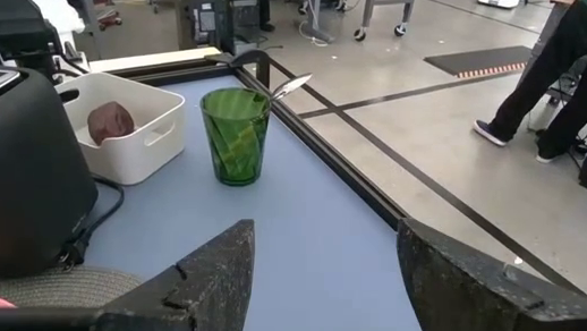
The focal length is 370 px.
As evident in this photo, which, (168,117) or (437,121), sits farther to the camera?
(437,121)

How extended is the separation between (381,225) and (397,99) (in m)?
2.299

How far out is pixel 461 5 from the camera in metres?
4.923

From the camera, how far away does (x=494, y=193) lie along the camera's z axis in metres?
1.812

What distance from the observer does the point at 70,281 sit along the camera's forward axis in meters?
0.354

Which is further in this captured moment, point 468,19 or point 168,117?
point 468,19

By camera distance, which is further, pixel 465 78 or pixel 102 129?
pixel 465 78

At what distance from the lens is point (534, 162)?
6.732 feet

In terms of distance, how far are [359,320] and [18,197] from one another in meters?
0.327

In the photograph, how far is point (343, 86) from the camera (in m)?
2.699

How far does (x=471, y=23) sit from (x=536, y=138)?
8.557ft

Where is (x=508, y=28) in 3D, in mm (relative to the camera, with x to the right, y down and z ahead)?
(2475, -1573, 4178)

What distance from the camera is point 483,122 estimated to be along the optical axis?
7.432 feet

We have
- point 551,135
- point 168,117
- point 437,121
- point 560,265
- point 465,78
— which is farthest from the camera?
point 465,78

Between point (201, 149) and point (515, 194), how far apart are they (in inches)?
70.19

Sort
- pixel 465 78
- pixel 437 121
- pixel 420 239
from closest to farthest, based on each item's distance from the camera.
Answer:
1. pixel 420 239
2. pixel 437 121
3. pixel 465 78

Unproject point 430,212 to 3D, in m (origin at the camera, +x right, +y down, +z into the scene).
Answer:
(0.627, 0.216, 1.665)

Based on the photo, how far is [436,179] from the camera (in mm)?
1861

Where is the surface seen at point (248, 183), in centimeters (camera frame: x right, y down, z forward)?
(-6.1, 2.4, 49.6)

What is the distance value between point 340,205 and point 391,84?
250.4cm

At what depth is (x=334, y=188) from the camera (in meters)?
0.501

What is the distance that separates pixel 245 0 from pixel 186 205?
2.739 m

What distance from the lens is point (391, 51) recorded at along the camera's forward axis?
3.398m
